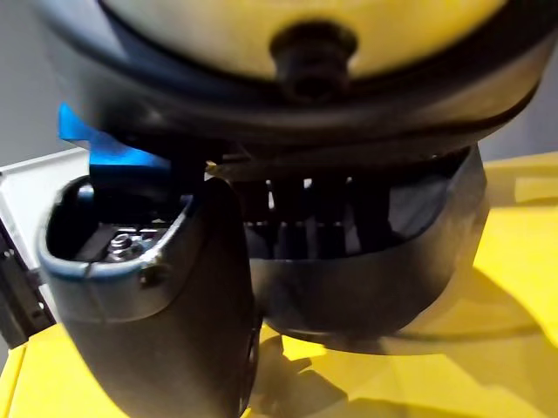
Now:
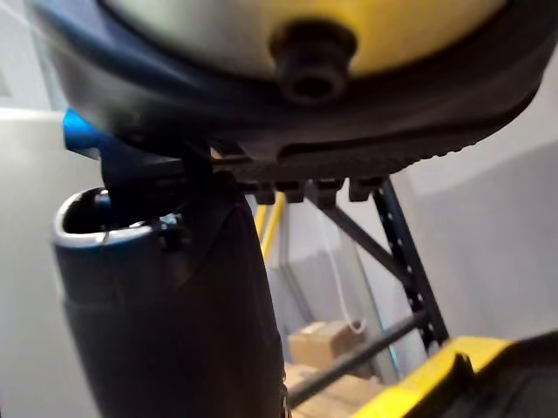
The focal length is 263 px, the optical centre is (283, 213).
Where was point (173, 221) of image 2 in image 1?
moved
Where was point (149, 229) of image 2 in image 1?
moved
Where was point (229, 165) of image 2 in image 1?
on the gripper
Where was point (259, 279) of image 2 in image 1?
on the gripper
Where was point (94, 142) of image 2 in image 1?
on the gripper
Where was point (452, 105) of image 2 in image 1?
on the gripper
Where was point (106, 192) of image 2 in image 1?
on the gripper
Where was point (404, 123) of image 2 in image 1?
on the gripper
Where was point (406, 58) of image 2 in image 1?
on the gripper
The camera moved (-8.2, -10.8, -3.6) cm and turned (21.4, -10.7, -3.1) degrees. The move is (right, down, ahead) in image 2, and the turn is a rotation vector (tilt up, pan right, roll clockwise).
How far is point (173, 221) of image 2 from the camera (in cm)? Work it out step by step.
In image 1: it moved, so can't triangulate
Estimated depth ≈ 5.8 cm
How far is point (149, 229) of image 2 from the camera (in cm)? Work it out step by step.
In image 1: it moved, so can't triangulate
Estimated depth ≈ 5.5 cm
